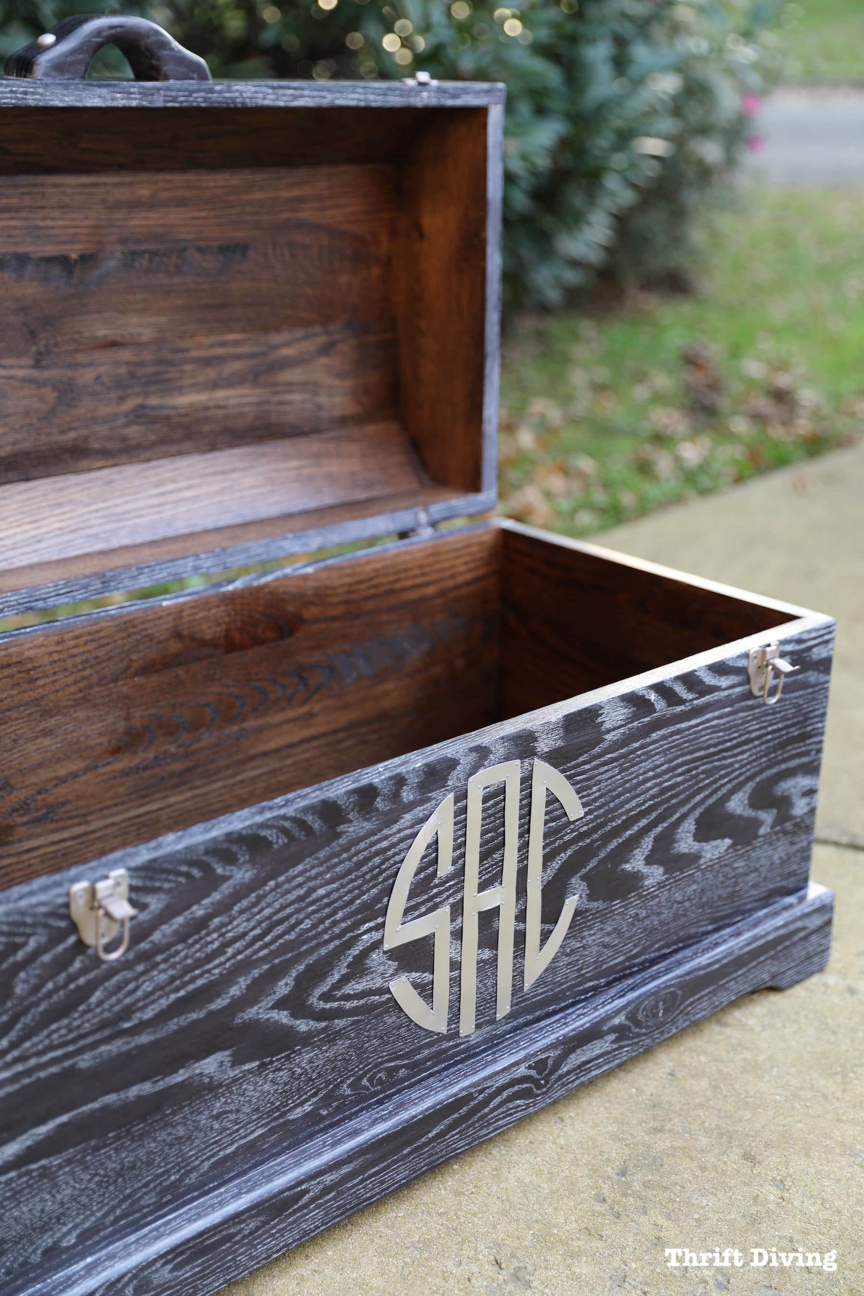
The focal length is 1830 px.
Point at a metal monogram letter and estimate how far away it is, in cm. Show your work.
Position in the image: (479, 897)
Endpoints: (430, 1029), (536, 760)
Span in the image = √((536 - 430)² + (1029 - 760)²) = 289 px
Real span ≈ 22.4 cm
Depth = focal length · real span / span in the image = 1830 · 22.4 / 289 = 141.8 cm
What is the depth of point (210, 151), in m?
1.630
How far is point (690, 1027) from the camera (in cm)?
163.3
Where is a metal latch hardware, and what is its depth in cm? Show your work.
Position in the image: (102, 913)
Endpoints: (102, 879), (105, 962)
Span in the image = √((105 - 102)² + (962 - 879)²) = 83 px
Real span ≈ 5.5 cm
Depth = focal length · real span / span in the image = 1830 · 5.5 / 83 = 121.3 cm
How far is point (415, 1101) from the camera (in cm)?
142.5
